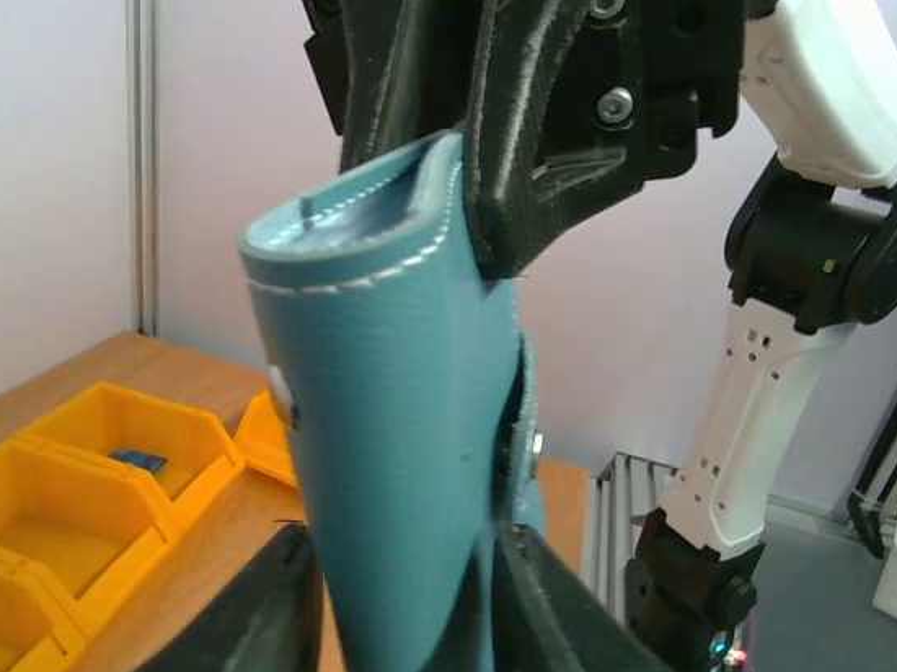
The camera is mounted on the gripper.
Input: need the TCP aimed at the holder at pixel (384, 387), camera frame up or down?
Output: up
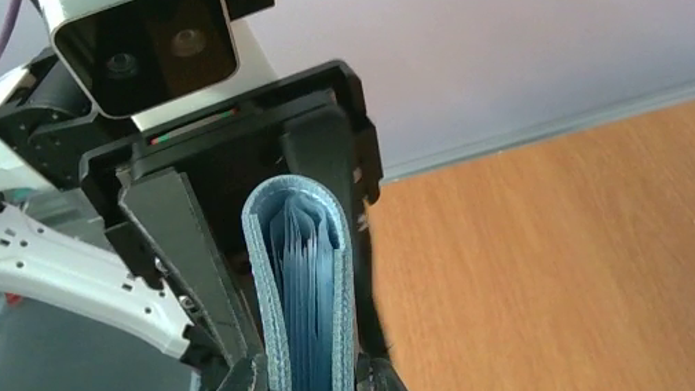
Input: need the TCP aimed at the holder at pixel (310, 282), camera frame up or down?
Output: up
